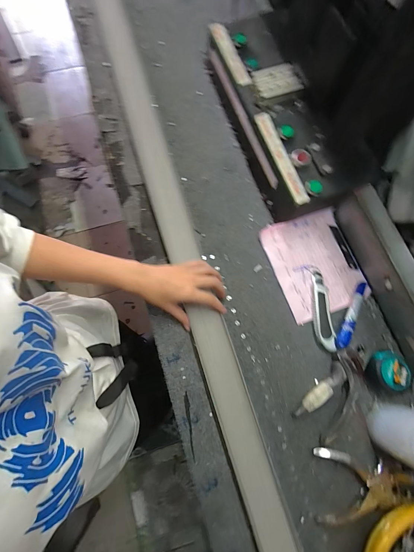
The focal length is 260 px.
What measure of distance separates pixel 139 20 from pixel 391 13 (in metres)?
0.590

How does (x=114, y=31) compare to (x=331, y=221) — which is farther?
(x=114, y=31)

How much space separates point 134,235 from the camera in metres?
0.510

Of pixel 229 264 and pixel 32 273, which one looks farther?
pixel 229 264

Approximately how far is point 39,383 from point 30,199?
141.0cm

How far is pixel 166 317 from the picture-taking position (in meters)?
0.470

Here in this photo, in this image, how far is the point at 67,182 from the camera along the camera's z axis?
1508 millimetres

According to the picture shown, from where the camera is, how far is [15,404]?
220 millimetres

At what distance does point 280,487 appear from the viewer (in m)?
0.405

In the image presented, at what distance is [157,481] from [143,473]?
2.79 inches

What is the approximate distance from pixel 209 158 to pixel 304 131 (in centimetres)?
19.0

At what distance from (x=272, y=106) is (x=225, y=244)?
10.59 inches

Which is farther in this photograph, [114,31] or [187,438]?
[114,31]

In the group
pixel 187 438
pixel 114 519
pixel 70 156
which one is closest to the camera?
pixel 187 438

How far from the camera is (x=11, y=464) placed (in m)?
0.197

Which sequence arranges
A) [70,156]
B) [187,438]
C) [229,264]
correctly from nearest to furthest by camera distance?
[187,438]
[229,264]
[70,156]

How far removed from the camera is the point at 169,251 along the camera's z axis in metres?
0.497

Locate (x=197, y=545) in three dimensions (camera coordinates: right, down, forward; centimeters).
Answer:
(-4.1, 115.1, 110.1)

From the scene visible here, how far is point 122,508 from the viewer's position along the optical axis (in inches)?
44.56

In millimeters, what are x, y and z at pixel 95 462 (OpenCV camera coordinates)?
(-125, 209, 289)

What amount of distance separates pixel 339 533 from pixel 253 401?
0.221 meters

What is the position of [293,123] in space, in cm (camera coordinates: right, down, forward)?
(16.3, -28.7, 48.5)

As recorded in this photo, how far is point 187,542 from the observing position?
1.104m
